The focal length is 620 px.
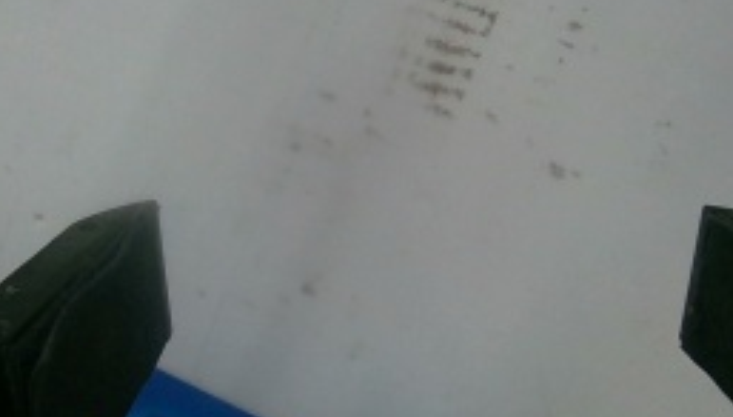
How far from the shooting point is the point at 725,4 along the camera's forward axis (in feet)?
1.02

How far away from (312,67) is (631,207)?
18.1 centimetres

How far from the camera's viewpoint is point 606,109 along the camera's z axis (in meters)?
0.32

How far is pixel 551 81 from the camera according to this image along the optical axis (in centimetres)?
31.8

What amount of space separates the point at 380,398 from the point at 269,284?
85 mm

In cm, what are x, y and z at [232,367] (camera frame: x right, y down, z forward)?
(-7.3, 8.5, 33.7)

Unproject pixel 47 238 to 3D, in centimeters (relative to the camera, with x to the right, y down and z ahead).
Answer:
(-17.7, 1.7, 34.2)

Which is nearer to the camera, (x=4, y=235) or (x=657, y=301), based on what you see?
(x=657, y=301)

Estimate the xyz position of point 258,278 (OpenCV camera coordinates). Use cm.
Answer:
(-5.8, 3.7, 33.4)

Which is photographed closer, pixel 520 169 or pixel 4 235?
pixel 520 169

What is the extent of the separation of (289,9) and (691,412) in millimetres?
297

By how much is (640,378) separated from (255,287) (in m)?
0.21

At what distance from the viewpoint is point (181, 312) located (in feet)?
1.11

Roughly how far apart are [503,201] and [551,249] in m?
0.04

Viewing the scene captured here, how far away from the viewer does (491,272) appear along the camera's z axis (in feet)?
1.07

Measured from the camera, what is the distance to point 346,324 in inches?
13.08

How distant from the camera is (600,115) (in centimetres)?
31.8

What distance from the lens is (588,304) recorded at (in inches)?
12.74

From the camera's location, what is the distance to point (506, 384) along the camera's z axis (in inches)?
12.93

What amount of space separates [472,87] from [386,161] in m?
0.06
